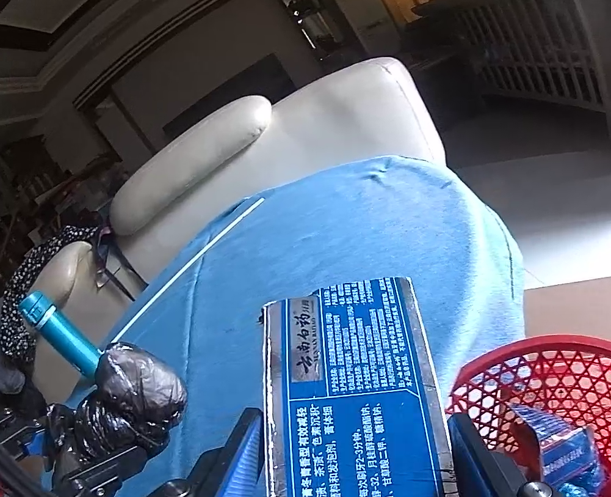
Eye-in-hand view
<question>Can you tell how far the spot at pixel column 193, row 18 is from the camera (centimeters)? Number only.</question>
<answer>401.2</answer>
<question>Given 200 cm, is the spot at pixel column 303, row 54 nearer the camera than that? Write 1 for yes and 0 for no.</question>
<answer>0</answer>
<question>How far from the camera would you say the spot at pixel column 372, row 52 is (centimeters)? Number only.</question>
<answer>410.4</answer>
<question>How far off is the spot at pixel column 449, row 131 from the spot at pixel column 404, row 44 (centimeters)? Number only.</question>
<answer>227.4</answer>
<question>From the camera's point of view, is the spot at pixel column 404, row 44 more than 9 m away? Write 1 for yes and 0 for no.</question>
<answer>0</answer>
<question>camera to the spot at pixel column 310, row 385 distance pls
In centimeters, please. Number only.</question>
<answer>11.4</answer>
